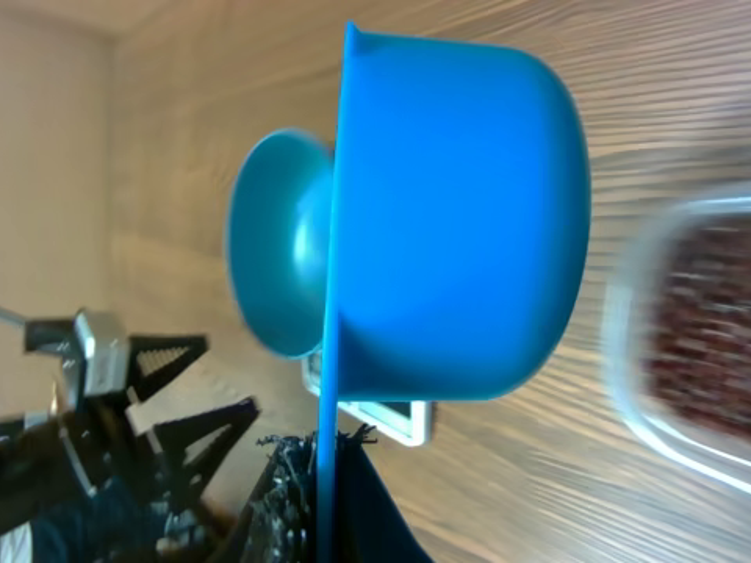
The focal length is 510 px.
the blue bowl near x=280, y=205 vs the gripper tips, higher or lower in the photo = higher
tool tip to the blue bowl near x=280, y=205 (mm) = 366
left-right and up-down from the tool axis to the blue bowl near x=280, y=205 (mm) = left by 49, down by 55
